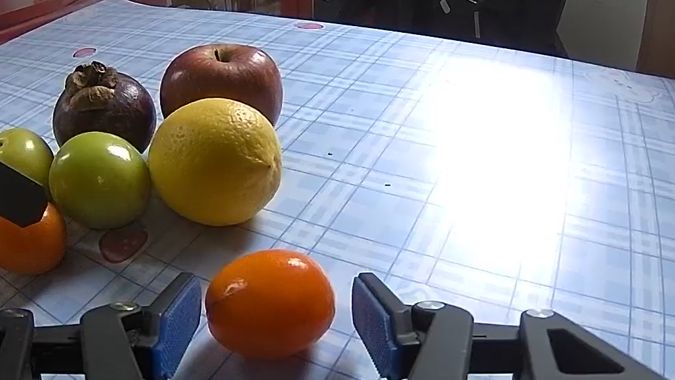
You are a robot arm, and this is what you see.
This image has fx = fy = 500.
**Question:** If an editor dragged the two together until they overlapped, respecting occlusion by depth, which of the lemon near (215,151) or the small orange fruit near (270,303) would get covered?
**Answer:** The lemon

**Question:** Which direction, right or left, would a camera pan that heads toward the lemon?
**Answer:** Left

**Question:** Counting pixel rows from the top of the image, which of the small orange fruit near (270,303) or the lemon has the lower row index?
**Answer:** The lemon

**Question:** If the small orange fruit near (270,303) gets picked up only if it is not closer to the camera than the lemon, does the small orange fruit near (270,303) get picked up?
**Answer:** No

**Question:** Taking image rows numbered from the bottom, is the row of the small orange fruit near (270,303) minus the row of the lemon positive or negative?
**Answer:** Negative

